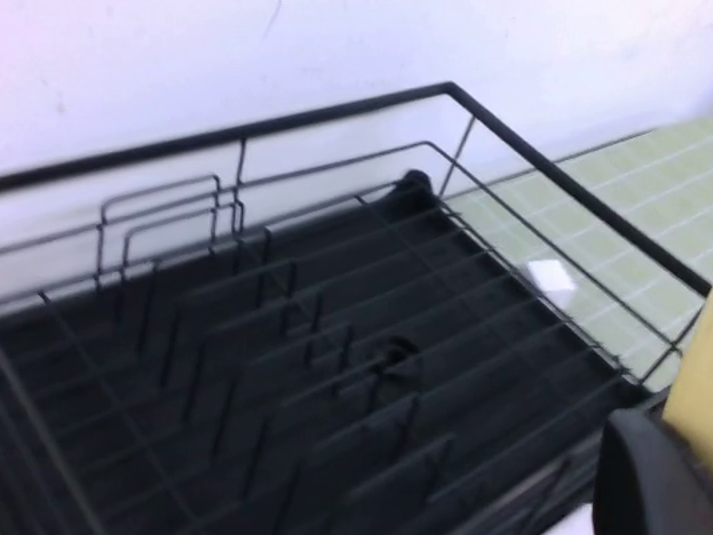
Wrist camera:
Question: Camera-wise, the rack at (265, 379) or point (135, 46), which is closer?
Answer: Point (135, 46).

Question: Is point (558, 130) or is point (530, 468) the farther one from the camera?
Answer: Point (558, 130).

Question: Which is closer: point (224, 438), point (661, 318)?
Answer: Point (224, 438).

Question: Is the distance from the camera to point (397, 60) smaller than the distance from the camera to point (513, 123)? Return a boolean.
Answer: True

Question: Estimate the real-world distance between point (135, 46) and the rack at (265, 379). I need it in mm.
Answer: Approximately 225 mm.

